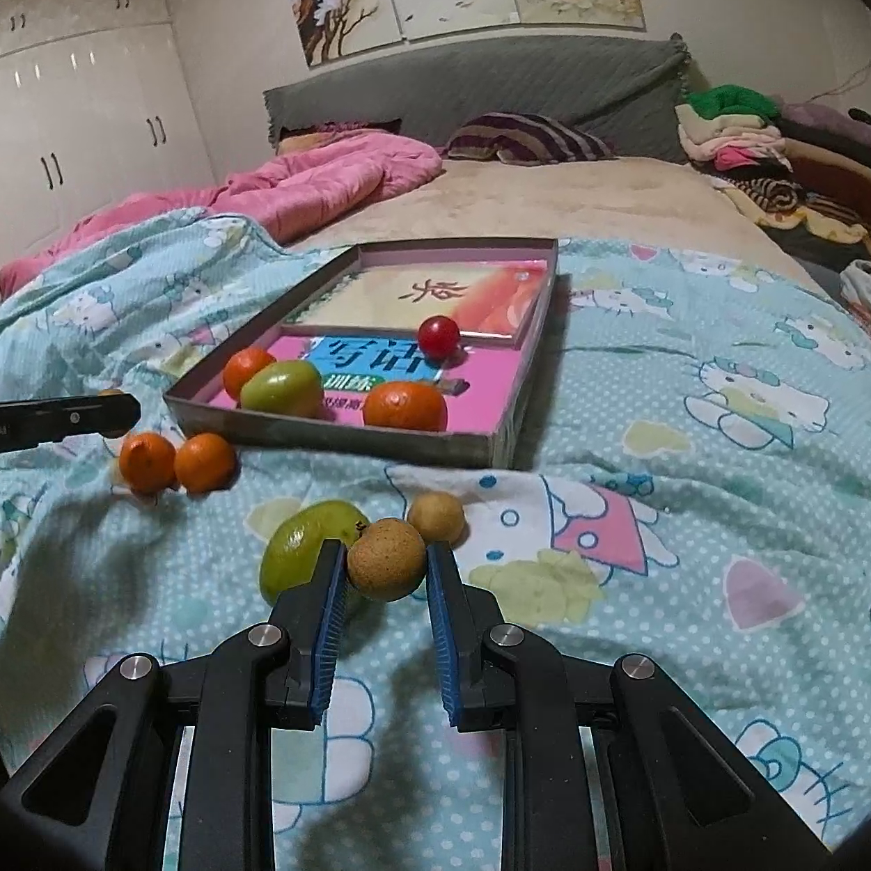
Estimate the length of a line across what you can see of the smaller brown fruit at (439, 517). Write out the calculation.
Real span ≈ 2.3 cm
Opposite edges: (407, 516), (465, 519)
Apparent span = √((465 − 407)² + (519 − 516)²) = 58 px
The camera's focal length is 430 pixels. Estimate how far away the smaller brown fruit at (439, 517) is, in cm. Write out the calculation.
Distance = focal length × real span / apparent span = 430 × 2.3 / 58 = 17.1 cm
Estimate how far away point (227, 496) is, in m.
0.22
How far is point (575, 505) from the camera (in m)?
0.15
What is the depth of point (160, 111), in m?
1.87
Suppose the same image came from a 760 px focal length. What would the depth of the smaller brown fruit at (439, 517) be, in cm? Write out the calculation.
Distance = focal length × real span / apparent span = 760 × 2.3 / 58 = 30.1 cm
